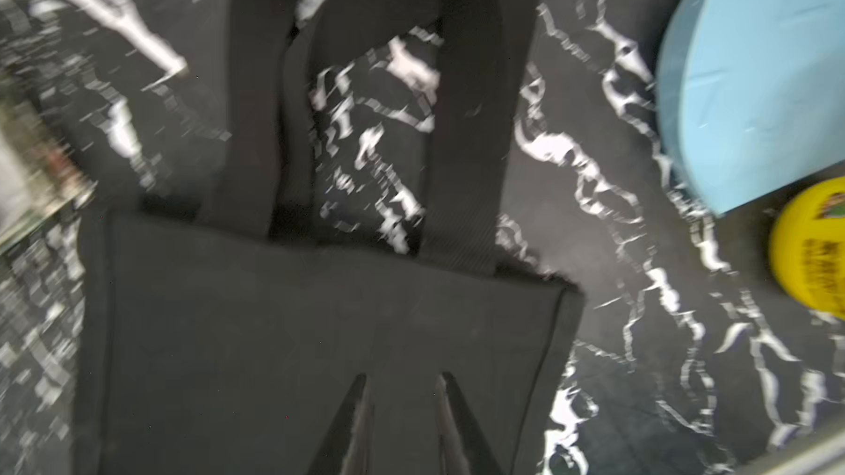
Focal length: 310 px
The vertical direction in the image that takes the gripper away from the handles at (467, 120) is down.
Taking the light blue dish at (768, 72) as reference, the handles at (467, 120) appears on the left side in the photo.
